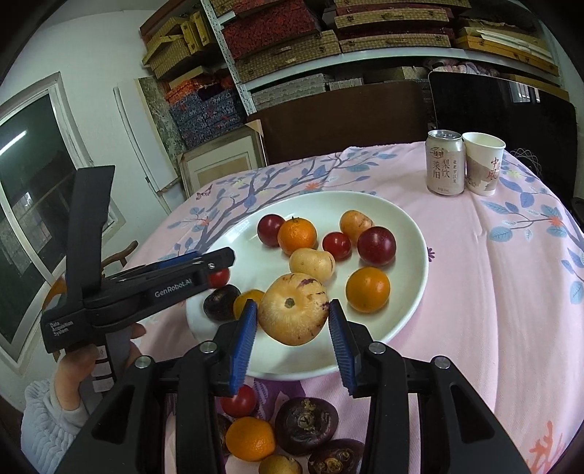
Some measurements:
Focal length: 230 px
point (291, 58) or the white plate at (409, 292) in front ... white plate at (409, 292)
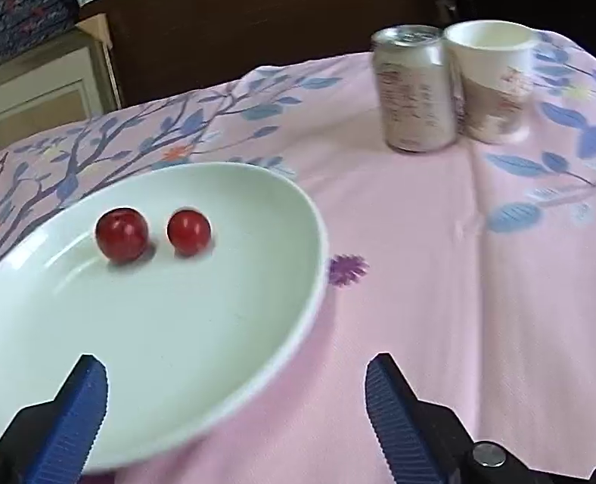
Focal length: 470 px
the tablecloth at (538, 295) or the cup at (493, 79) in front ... tablecloth
